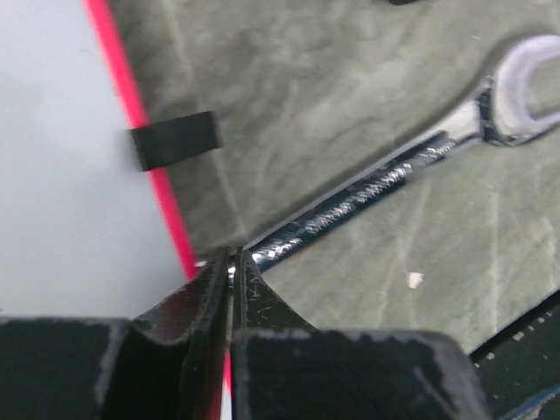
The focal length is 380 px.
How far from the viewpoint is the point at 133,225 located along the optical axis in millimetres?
132

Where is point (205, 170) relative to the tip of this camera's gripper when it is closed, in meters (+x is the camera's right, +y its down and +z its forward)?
(-0.013, -0.035, 0.007)

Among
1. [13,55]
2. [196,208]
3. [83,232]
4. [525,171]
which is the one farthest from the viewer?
[525,171]

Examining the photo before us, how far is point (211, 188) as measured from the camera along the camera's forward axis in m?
0.158

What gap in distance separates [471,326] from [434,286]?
0.043 meters

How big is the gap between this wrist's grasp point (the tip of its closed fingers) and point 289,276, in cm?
4.4

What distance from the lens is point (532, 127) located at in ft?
0.588

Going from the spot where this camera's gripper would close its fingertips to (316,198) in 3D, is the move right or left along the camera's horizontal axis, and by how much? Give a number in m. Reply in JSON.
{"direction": "right", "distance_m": 0.034}

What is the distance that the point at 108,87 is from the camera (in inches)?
4.57

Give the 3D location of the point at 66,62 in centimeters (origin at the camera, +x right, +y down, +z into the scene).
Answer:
(-6.6, -4.5, 11.0)

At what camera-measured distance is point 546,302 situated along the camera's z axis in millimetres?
243

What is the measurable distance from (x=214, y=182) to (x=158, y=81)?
4.5cm

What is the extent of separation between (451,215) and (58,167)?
17.7 cm

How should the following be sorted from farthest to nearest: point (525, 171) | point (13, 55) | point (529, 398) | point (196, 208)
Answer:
point (529, 398) > point (525, 171) > point (196, 208) > point (13, 55)

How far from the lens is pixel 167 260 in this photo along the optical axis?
0.140 meters

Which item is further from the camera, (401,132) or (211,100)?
(401,132)

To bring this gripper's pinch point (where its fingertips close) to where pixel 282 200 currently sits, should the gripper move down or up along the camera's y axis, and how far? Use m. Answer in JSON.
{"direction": "up", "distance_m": 0.022}

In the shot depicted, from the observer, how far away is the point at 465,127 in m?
0.174

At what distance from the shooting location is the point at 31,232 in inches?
4.74

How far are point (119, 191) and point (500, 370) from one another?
251 millimetres

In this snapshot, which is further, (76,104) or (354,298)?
(354,298)

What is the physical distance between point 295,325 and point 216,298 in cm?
2.3

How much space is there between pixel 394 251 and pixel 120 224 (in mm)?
132

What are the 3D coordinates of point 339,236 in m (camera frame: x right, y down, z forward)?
(0.028, 0.013, 0.183)

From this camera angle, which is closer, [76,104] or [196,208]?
[76,104]

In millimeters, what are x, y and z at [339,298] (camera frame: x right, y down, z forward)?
(30, 45, 196)

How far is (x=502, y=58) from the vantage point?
0.544 ft
